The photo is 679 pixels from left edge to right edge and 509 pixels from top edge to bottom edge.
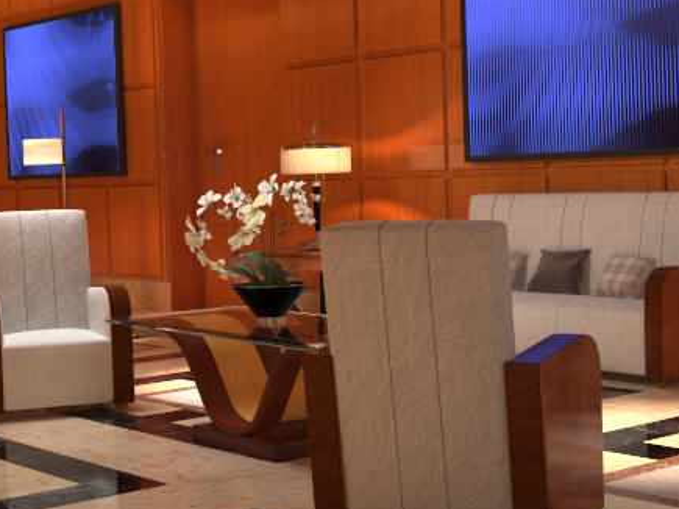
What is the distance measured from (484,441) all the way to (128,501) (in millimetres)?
1401

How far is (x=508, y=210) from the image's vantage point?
8.14 metres

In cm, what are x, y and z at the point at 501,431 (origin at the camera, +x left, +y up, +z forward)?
(-45, -49, 394)

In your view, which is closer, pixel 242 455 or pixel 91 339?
pixel 242 455

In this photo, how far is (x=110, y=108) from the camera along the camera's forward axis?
1161 centimetres

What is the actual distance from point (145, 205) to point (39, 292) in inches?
184

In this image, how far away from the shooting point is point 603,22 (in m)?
7.84

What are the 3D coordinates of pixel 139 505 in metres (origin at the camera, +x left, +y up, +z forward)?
(0.68, -0.86, 4.68)

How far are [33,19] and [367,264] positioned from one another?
930 centimetres

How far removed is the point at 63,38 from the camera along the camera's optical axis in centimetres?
1211

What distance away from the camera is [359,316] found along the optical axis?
4062 mm

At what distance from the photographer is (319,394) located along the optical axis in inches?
164

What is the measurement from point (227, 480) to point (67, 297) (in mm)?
2093

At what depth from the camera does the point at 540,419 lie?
387 cm

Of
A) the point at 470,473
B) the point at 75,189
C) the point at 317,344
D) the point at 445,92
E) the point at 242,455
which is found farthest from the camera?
the point at 75,189

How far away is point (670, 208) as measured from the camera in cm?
734

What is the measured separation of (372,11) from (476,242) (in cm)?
563

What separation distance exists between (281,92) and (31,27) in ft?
10.4

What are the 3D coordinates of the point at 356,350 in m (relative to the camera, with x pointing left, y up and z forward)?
(-0.05, -0.28, 4.09)

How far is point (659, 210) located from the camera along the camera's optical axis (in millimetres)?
7382

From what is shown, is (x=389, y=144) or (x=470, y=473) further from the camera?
(x=389, y=144)

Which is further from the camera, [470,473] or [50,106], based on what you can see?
[50,106]

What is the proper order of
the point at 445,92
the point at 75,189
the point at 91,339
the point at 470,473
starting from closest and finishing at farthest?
the point at 470,473 → the point at 91,339 → the point at 445,92 → the point at 75,189
